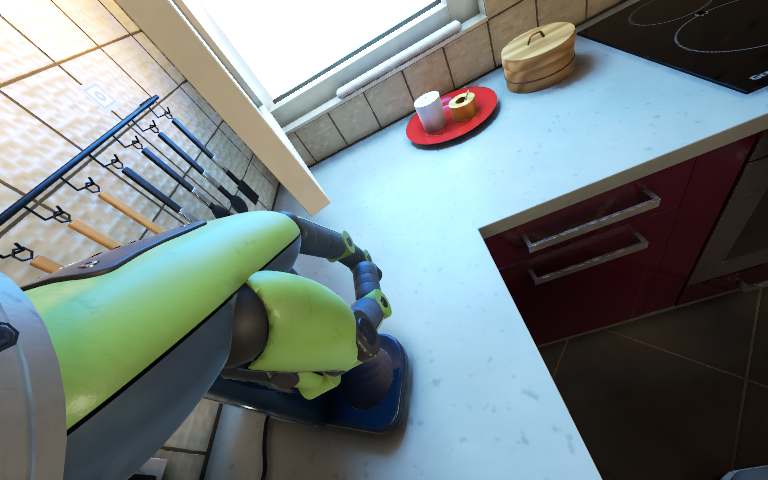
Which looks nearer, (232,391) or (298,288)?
(298,288)

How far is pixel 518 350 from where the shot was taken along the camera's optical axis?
40.5 cm

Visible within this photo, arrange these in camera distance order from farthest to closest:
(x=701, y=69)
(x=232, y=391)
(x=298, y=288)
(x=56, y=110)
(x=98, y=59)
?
1. (x=98, y=59)
2. (x=701, y=69)
3. (x=56, y=110)
4. (x=232, y=391)
5. (x=298, y=288)

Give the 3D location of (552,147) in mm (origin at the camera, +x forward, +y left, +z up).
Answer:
(613, -354, 194)

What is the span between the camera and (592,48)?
76.8 cm

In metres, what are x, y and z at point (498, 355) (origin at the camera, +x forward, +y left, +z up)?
(0.412, -0.162, -0.163)

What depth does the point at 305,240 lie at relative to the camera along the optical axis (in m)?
0.134

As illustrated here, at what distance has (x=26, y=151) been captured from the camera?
450 mm

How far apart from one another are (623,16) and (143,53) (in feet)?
4.159

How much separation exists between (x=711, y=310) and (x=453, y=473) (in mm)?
1271

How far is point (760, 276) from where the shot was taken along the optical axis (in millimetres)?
881

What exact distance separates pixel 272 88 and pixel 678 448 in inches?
170.81

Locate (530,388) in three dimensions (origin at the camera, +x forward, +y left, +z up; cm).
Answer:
(37.2, -18.7, -18.9)

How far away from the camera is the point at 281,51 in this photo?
3.349 metres

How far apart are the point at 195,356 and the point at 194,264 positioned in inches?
0.81

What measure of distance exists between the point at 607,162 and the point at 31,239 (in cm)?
92.7

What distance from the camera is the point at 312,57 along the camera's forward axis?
3.422 meters

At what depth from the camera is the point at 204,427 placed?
531 mm

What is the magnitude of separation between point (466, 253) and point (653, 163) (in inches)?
13.74

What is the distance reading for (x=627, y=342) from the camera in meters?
1.081

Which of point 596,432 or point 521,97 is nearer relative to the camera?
point 521,97

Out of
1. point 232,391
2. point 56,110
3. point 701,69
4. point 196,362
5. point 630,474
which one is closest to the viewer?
point 196,362

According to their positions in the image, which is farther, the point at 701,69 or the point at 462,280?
the point at 701,69
